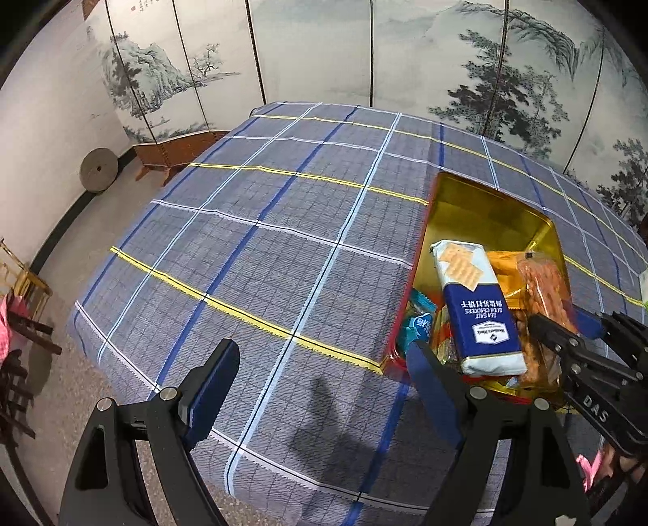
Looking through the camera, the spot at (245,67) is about 81.2 cm away.
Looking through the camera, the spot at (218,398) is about 8.1 cm away.
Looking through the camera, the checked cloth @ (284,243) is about 26.9 cm away.
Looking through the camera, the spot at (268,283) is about 24.1 cm away.
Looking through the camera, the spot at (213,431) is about 16.3 cm away.
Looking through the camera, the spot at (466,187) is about 25.7 cm away.
